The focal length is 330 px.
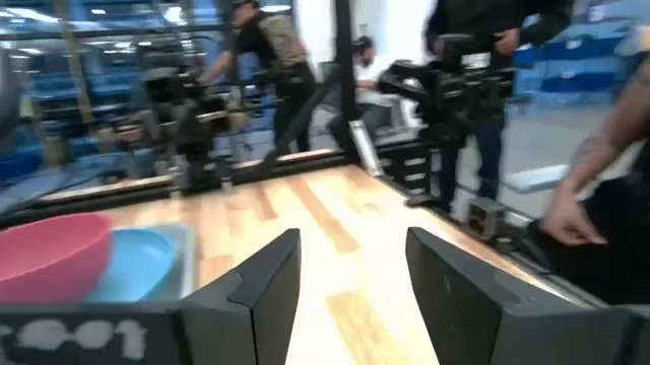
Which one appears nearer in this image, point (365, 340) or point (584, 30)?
point (365, 340)

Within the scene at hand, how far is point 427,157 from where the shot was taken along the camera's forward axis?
0.872 m

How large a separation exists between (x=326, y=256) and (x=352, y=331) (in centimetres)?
13.8

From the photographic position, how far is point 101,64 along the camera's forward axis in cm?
373.0

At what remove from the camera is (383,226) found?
50.8 centimetres

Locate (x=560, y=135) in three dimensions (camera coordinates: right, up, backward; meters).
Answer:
(2.577, 0.558, -3.604)

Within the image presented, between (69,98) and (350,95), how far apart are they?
4310 mm

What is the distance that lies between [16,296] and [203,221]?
0.291 m

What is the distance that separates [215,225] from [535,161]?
3.152 metres

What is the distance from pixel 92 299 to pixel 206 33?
4.126 metres

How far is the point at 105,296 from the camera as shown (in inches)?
14.93

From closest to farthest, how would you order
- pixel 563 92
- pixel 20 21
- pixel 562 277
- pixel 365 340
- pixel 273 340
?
pixel 273 340, pixel 365 340, pixel 562 277, pixel 20 21, pixel 563 92

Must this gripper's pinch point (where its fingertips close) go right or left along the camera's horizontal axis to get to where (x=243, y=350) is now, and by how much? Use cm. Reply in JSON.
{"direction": "left", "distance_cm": 2.4}

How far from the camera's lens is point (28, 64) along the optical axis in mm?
3599

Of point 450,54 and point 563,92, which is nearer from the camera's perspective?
point 450,54

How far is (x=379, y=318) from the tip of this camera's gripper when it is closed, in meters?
0.250

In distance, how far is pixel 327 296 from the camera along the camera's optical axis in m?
0.366

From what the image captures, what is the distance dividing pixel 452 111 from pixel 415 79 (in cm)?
15.4

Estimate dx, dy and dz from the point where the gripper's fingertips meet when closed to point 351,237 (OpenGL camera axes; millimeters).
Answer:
(26, -57, -373)

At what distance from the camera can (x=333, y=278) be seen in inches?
15.62

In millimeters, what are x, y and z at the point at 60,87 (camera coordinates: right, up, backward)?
(-3025, 1113, -3686)

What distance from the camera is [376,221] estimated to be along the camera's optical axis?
20.65 inches

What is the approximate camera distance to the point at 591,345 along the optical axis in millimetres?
41

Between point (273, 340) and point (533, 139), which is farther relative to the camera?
point (533, 139)

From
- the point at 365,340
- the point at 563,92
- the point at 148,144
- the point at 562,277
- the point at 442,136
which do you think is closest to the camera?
the point at 365,340

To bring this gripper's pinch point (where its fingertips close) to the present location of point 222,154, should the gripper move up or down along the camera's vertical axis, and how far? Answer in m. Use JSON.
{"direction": "up", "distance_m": 0.089}

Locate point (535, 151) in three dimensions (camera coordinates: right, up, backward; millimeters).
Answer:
(2038, 334, -3190)
